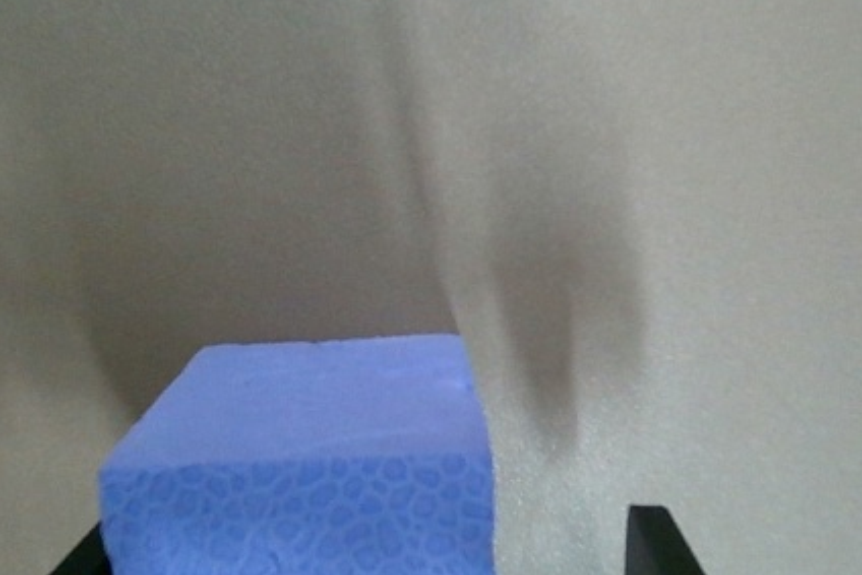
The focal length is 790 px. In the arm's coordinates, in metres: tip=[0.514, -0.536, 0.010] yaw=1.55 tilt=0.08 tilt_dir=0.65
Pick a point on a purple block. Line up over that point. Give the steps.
Purple block: pixel (297, 502)
Spot straight below the gripper: (396, 544)
Offset right in the picture ≈ -0.014 m
Offset up in the picture ≈ 0.031 m
Picture right, in the arm's axes = (cos(yaw), sin(yaw)) = (cos(1.55), sin(1.55)) = (0.021, 1.000)
Picture up, in the arm's axes = (-sin(yaw), cos(yaw)) = (-1.000, 0.021)
Move = offset right × picture right + offset up × picture up = -0.014 × (0.021, 1.000) + 0.031 × (-1.000, 0.021) = (-0.031, -0.013) m
New position = tip + move = (0.514, -0.536) + (-0.031, -0.013) = (0.483, -0.549) m
Distance to move = √((-0.031)² + (-0.013)²) = 0.034 m
Already lined up (within 0.02 m)? 0.034 ≥ 0.02, so no
